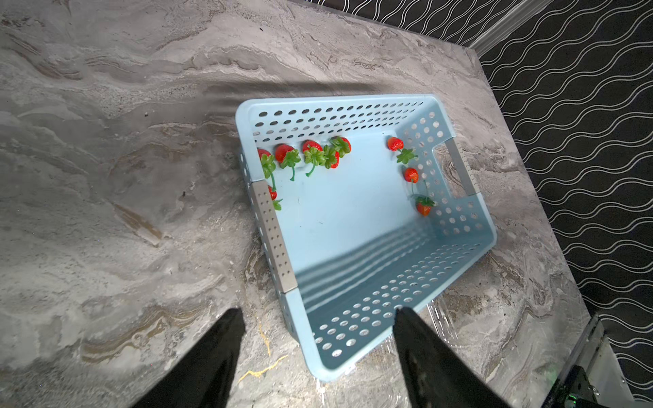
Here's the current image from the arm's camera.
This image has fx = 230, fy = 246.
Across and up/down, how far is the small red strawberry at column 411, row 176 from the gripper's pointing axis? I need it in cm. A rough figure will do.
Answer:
15 right, 5 down
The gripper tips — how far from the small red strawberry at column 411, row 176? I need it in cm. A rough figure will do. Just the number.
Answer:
32
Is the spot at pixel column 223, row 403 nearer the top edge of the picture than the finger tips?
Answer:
no
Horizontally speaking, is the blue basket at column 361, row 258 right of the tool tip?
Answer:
yes
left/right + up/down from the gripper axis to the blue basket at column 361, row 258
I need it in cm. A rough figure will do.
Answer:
5 right, 12 down
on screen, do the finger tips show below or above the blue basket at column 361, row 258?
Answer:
below
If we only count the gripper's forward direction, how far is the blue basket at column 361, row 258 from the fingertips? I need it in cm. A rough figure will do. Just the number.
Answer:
17
